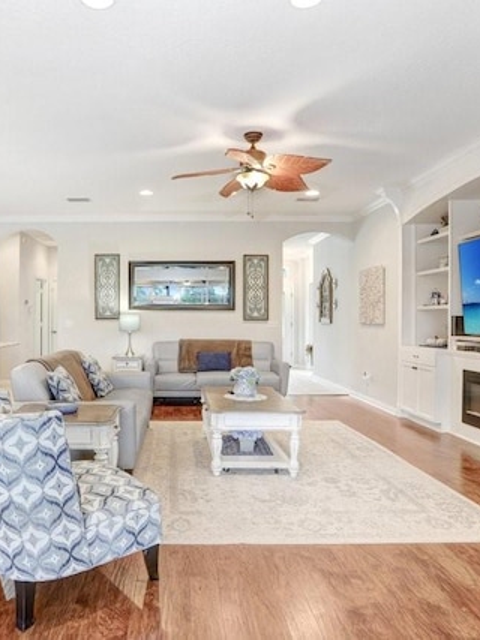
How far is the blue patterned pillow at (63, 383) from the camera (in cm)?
360.0
